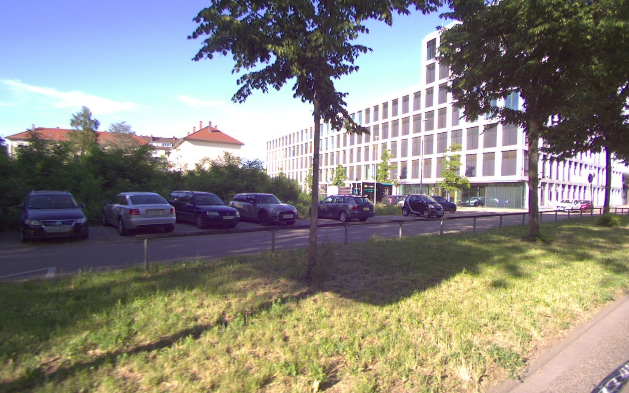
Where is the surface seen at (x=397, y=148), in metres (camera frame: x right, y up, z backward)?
(13.71, 7.70, -63.09)

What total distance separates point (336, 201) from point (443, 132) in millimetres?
39413

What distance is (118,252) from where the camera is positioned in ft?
32.3

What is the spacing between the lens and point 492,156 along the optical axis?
47369 millimetres

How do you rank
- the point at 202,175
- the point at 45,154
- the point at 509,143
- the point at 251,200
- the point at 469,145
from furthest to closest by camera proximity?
1. the point at 469,145
2. the point at 509,143
3. the point at 202,175
4. the point at 45,154
5. the point at 251,200

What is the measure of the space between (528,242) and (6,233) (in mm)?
17332

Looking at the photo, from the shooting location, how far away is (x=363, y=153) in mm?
72362

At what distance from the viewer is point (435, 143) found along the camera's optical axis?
55.5 m

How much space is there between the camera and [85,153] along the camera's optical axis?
25.4 metres

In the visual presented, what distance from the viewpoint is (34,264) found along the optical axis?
25.8 feet

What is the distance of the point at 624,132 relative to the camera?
17786 mm

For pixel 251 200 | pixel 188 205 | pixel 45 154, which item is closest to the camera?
pixel 188 205

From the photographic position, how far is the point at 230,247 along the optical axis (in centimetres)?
1085

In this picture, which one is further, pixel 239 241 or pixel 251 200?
pixel 251 200

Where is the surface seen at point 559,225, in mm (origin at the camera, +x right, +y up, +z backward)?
(11511, -1308, -18126)

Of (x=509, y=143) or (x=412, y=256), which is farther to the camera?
(x=509, y=143)

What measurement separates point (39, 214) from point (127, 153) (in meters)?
11.8

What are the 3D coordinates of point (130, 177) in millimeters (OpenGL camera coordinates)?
(-10849, 1101, -22031)

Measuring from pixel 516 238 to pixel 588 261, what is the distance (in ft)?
13.7

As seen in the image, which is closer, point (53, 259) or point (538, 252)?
point (53, 259)

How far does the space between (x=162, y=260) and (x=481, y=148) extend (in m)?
47.4

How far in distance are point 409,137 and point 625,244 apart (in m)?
49.9

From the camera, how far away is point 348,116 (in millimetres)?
6933
